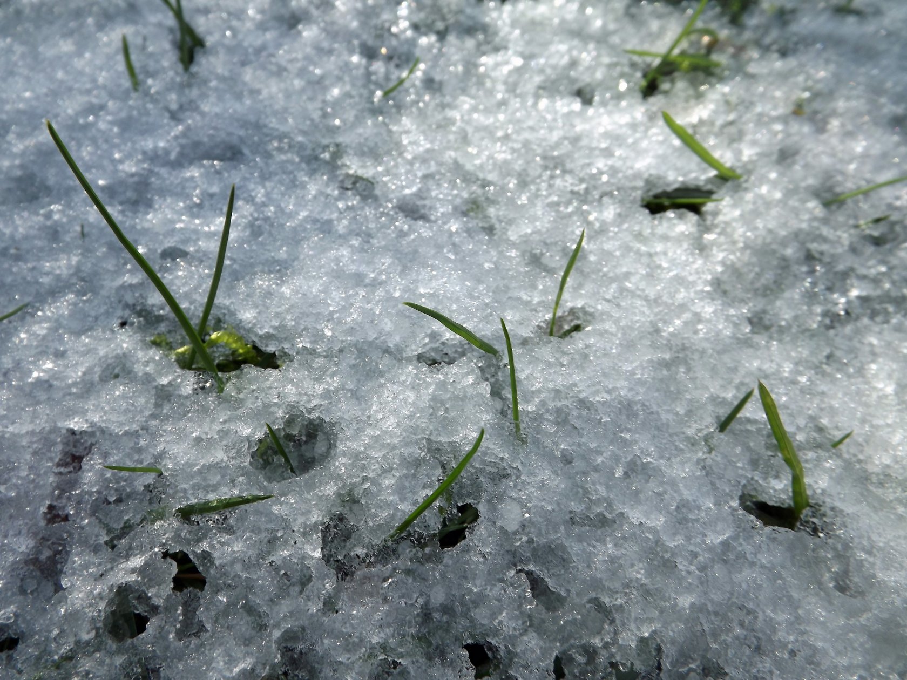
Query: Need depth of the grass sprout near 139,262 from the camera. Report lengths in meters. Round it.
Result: Its depth is about 0.16m.
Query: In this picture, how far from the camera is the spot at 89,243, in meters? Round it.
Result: 0.19m or so.
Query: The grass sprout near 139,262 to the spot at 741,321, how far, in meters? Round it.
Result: I get 0.13m.
